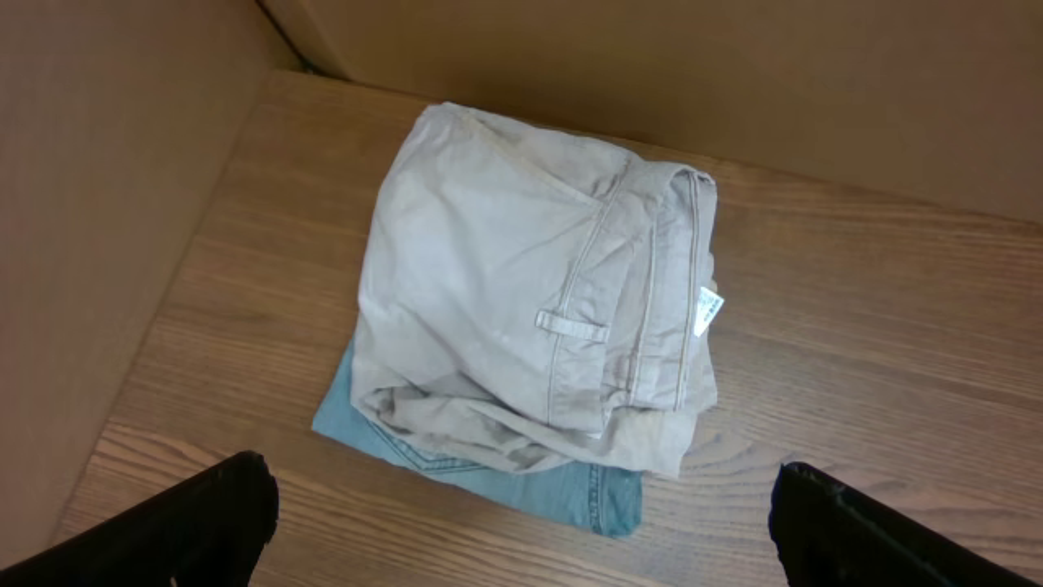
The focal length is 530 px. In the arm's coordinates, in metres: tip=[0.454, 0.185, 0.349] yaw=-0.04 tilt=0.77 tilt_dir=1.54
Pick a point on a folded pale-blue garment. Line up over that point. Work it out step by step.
Folded pale-blue garment: at (488, 473)
Where the gripper would land: (526, 472)
Error right in the image ≈ -0.029 m
Error up in the image ≈ -0.001 m
Image right, in the arm's axes = (cos(yaw), sin(yaw)) = (cos(-0.04), sin(-0.04)) = (0.999, -0.040)
Image up, in the arm's axes = (-sin(yaw), cos(yaw)) = (0.040, 0.999)
Move = error right × image right + error up × image up = -0.029 × (0.999, -0.040) + (-0.001) × (0.040, 0.999) = (-0.029, 0.000) m
Target = tip + move = (0.454, 0.185) + (-0.029, 0.000) = (0.425, 0.185) m
Length of the move = √((-0.029)² + 0.000²) = 0.029 m
Already lined up (within 0.02 m)? 0.029 ≥ 0.02, so no
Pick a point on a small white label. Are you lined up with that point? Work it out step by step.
Small white label: at (709, 310)
Where the gripper would land: (526, 472)
Error right in the image ≈ 0.144 m
Error up in the image ≈ 0.123 m
Image right, in the arm's axes = (cos(yaw), sin(yaw)) = (cos(-0.04), sin(-0.04)) = (0.999, -0.040)
Image up, in the arm's axes = (-sin(yaw), cos(yaw)) = (0.040, 0.999)
Move = error right × image right + error up × image up = 0.144 × (0.999, -0.040) + 0.123 × (0.040, 0.999) = (0.149, 0.117) m
Target = tip + move = (0.454, 0.185) + (0.149, 0.117) = (0.603, 0.302) m
Length of the move = √(0.149² + 0.117²) = 0.189 m
Lined up (within 0.02 m)? 0.189 ≥ 0.02, so no
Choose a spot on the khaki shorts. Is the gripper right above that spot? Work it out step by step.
Khaki shorts: at (522, 294)
Where the gripper would land: (526, 472)
Error right in the image ≈ -0.004 m
Error up in the image ≈ 0.128 m
Image right, in the arm's axes = (cos(yaw), sin(yaw)) = (cos(-0.04), sin(-0.04)) = (0.999, -0.040)
Image up, in the arm's axes = (-sin(yaw), cos(yaw)) = (0.040, 0.999)
Move = error right × image right + error up × image up = -0.004 × (0.999, -0.040) + 0.128 × (0.040, 0.999) = (0.001, 0.128) m
Target = tip + move = (0.454, 0.185) + (0.001, 0.128) = (0.455, 0.313) m
Length of the move = √(0.001² + 0.128²) = 0.128 m
Lined up (within 0.02 m)? 0.128 ≥ 0.02, so no
